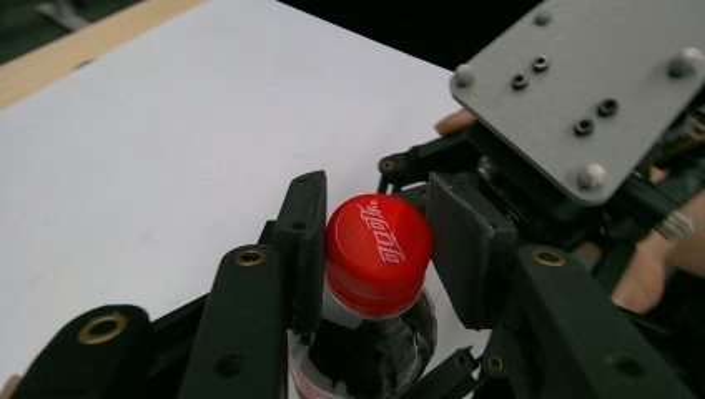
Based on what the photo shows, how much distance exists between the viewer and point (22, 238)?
28.1cm

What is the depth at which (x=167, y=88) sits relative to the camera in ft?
1.310

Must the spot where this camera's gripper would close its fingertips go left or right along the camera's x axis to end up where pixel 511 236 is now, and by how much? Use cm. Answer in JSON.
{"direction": "right", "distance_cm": 2.5}

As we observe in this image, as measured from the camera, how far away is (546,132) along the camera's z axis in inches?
4.01

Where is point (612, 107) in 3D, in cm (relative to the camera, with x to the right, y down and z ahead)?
(7.0, -2.5, 9.7)

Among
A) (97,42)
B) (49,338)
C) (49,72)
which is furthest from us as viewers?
(97,42)

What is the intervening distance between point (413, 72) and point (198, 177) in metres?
0.305

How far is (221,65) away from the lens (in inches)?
17.11

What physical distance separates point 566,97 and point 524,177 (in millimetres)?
31

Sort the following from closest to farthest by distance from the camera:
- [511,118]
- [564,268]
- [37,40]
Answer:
[564,268], [511,118], [37,40]

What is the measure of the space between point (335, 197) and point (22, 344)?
250mm

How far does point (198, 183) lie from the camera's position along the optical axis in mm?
332

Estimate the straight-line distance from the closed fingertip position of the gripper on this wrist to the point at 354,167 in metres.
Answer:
0.260

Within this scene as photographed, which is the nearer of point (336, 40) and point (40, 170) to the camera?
point (40, 170)

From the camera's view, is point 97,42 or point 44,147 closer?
point 44,147

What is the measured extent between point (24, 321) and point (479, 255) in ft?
1.026

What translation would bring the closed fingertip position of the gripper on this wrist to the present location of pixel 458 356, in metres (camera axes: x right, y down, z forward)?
(0.031, 0.058, 0.027)

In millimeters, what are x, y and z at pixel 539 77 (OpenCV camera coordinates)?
(55, -36, 106)

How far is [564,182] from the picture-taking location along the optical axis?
0.324 feet

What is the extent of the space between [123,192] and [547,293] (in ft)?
1.139

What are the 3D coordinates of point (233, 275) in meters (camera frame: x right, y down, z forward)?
(-0.023, 0.014, 0.069)

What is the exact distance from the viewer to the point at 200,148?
35.6 cm

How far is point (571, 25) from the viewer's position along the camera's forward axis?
106 mm

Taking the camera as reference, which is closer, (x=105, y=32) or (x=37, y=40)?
(x=105, y=32)

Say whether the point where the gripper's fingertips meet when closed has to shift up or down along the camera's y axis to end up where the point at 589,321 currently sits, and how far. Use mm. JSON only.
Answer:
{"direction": "down", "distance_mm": 18}

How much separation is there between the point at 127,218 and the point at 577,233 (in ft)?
1.058

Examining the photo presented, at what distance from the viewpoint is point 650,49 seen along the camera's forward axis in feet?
0.324
